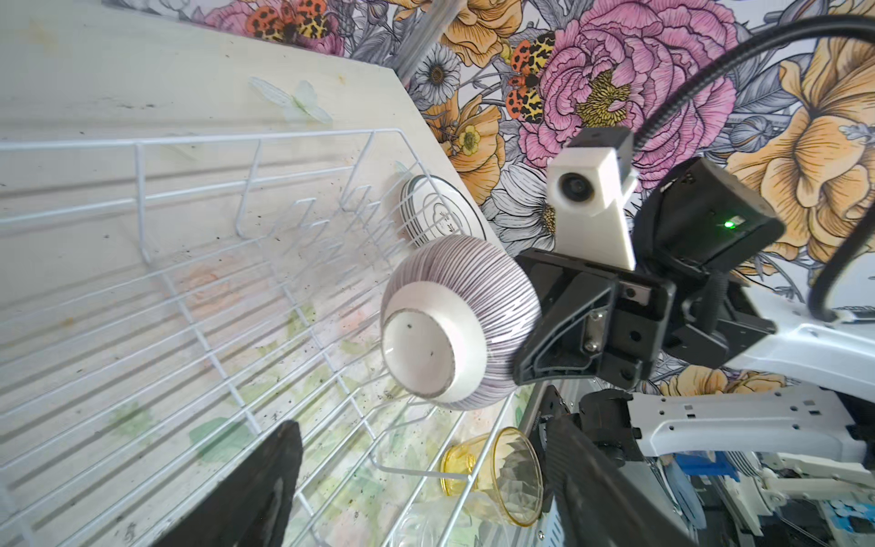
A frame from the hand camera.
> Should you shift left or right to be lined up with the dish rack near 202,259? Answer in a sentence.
Relative to the gripper, the dish rack near 202,259 is on the left.
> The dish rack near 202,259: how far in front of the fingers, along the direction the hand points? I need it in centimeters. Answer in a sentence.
Along where the gripper points, the separation between its tips and the dish rack near 202,259 is 20.7 centimeters.
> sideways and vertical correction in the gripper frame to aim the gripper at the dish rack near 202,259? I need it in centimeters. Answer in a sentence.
In the gripper frame, pointing the fingers straight at the dish rack near 202,259 calls for a shift of 21.2 centimeters left and 4.2 centimeters down.
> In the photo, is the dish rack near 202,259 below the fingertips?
No.
